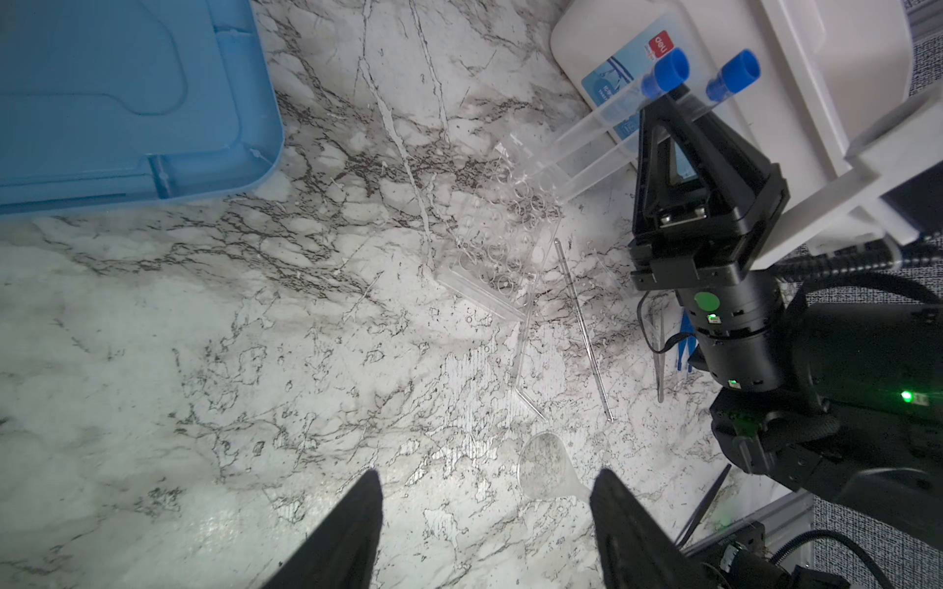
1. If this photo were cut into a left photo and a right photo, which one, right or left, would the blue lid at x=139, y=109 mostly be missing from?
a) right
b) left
a
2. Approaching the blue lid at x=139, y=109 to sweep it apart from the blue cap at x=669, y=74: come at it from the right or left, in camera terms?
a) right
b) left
a
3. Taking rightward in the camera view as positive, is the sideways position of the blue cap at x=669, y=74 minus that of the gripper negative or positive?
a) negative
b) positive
b
